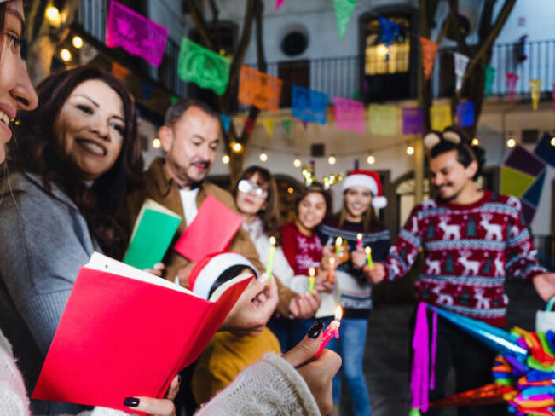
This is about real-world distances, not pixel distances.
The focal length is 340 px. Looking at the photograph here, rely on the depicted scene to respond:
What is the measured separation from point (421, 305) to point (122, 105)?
6.56 feet

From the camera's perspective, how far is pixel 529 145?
8.58 metres

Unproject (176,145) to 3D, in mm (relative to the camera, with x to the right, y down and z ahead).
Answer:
(-473, -292, 1535)

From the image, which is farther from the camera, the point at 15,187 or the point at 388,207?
the point at 388,207

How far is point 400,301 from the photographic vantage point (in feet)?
21.1

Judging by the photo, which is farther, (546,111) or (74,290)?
(546,111)

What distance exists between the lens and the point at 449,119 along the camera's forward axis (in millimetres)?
7957

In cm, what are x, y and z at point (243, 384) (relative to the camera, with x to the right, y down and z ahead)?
(-7, 33, 62)

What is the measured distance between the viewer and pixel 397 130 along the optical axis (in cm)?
861

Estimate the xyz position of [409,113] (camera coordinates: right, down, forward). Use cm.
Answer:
(282, -204, 760)

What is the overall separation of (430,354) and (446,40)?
8.97 metres

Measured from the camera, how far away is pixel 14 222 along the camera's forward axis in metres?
0.80

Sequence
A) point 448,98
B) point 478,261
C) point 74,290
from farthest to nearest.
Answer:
point 448,98 → point 478,261 → point 74,290

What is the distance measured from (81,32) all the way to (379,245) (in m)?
5.08

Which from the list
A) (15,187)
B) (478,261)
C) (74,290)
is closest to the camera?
(74,290)

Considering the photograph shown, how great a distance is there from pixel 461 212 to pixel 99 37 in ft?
23.9

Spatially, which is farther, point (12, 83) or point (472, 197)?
point (472, 197)

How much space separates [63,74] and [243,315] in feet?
3.07

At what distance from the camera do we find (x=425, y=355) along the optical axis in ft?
6.96

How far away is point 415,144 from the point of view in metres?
8.05

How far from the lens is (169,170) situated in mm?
1573

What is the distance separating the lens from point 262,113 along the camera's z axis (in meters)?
8.36

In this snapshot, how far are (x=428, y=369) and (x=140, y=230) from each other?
195cm
